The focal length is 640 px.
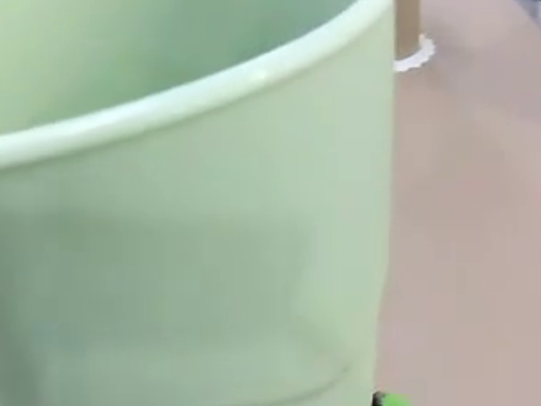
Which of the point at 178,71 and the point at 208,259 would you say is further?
the point at 178,71

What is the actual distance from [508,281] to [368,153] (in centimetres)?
20.9

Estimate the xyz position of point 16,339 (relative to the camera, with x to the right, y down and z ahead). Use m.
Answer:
(-0.027, 0.015, 0.066)

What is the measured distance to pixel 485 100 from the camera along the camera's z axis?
390 millimetres

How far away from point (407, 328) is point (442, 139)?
0.484 ft

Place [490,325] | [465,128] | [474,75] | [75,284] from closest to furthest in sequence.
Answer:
[75,284] < [490,325] < [465,128] < [474,75]

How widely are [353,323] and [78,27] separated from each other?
0.235 ft

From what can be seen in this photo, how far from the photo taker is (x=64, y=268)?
0.194ft

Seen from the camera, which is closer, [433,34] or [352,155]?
[352,155]

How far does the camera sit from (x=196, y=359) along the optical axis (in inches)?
2.81

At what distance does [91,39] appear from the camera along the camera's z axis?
0.372ft

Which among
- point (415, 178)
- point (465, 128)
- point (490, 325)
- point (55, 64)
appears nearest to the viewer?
point (55, 64)

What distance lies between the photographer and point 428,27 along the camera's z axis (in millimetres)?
502

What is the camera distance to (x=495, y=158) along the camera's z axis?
1.092 feet

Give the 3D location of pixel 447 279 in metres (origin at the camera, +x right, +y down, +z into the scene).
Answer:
(0.074, 0.031, 0.262)

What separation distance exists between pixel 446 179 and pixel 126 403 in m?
0.273

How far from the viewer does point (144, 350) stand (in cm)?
6.8

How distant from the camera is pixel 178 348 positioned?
0.227 ft

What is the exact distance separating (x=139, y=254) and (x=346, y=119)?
0.081 ft

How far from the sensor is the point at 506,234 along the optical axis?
0.923 feet

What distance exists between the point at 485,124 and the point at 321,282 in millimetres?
317

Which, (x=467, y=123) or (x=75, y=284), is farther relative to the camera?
(x=467, y=123)

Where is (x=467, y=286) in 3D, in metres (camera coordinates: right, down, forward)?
(0.082, 0.033, 0.257)
